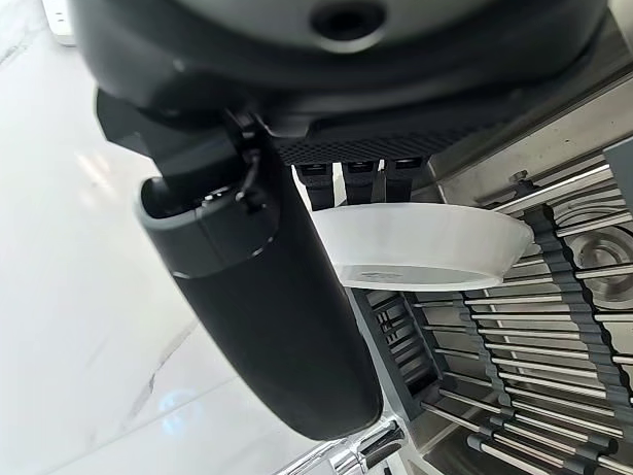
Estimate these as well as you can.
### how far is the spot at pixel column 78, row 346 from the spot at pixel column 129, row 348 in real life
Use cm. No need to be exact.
Straight line: 6 centimeters.

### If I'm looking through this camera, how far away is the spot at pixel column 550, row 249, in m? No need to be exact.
0.21 meters.

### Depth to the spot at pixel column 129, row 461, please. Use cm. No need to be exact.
38 centimeters.

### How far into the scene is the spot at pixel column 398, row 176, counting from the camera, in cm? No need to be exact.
Estimated at 14 centimeters.

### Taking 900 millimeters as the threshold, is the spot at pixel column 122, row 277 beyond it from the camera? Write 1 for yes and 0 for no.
0

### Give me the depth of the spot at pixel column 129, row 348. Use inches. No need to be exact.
16 inches, roughly.

